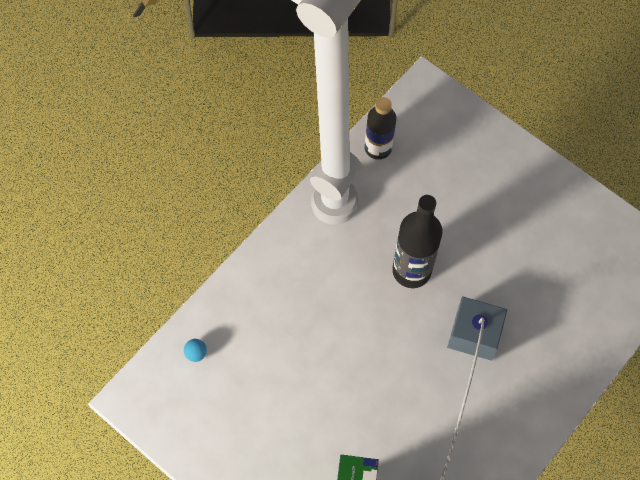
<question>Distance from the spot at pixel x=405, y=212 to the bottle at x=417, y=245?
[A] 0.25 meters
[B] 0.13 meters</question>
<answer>[A] 0.25 meters</answer>
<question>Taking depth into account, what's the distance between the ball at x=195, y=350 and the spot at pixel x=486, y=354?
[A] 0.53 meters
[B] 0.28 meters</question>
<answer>[A] 0.53 meters</answer>
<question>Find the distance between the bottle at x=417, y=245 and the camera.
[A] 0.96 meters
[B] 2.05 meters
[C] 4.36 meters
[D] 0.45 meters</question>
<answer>[B] 2.05 meters</answer>
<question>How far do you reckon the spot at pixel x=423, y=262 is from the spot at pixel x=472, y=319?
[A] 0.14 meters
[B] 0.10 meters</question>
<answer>[A] 0.14 meters</answer>
